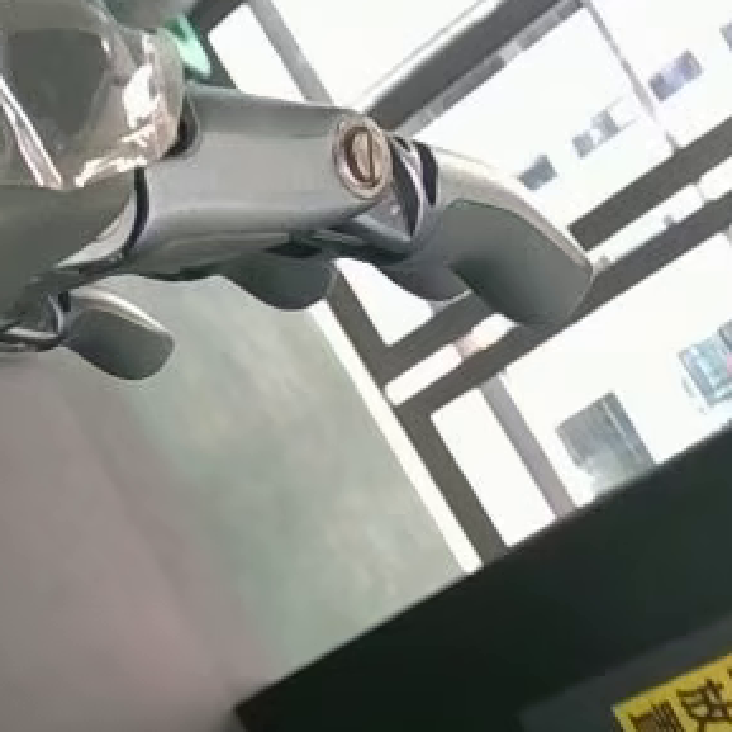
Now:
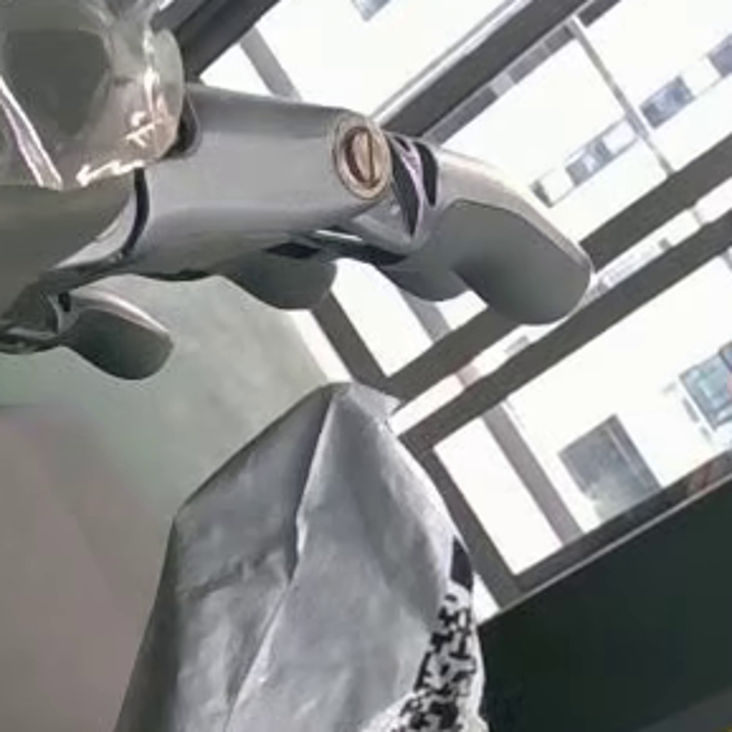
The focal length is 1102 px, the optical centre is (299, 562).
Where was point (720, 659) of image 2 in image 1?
[688, 605]
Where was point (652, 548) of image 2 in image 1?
[630, 503]
